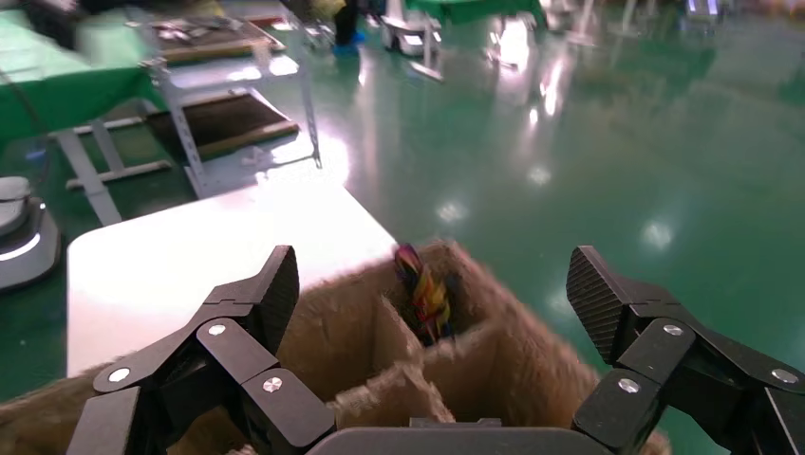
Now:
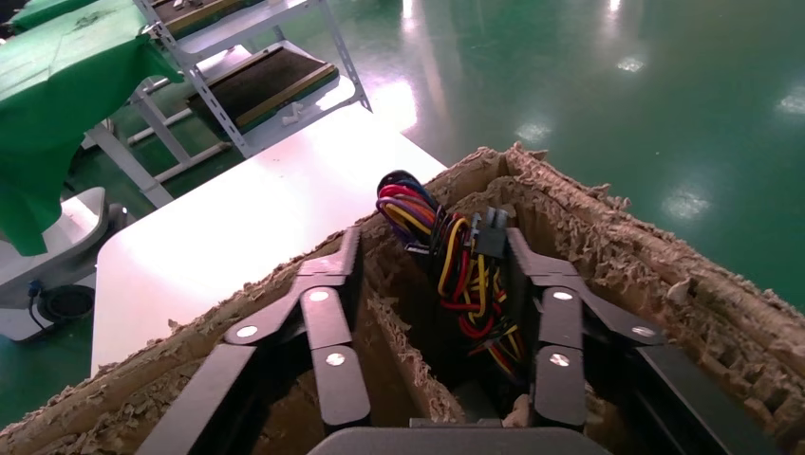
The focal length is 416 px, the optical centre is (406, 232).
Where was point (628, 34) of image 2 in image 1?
[539, 150]
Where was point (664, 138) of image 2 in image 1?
[548, 241]
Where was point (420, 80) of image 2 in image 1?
[361, 149]
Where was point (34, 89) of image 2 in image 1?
[25, 84]
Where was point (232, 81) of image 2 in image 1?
[195, 112]
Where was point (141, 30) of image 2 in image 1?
[143, 60]
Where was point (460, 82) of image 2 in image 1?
[399, 160]
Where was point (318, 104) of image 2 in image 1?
[274, 152]
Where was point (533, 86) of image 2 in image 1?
[458, 177]
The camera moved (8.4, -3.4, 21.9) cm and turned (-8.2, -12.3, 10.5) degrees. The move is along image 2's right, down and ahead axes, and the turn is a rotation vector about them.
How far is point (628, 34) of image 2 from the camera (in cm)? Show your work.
Same point in image 1: (539, 150)
Lens distortion: small
With the camera's turn undone = (539, 150) rotated by (8.2, 12.3, -10.5) degrees = (629, 39)
Parallax in y = 39 - 34 = 5 px, too small to triangulate
Depth by eye ~ 209.2 cm
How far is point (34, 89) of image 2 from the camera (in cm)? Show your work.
Same point in image 1: (25, 84)
Lens distortion: small
With the camera's turn undone = (25, 84) rotated by (8.2, 12.3, -10.5) degrees = (129, 101)
Parallax in x = 129 - 34 = 95 px
Pixels from centre = 129 - 406 = -277 px
Depth = (focal length * move right - pixels from centre * move ahead) / parallax = (416 * 8.4 - (-277) * 21.9) / 95 = (3494.4 - (-6066.3)) / 95 = 9560.7 / 95 = 100.6 cm
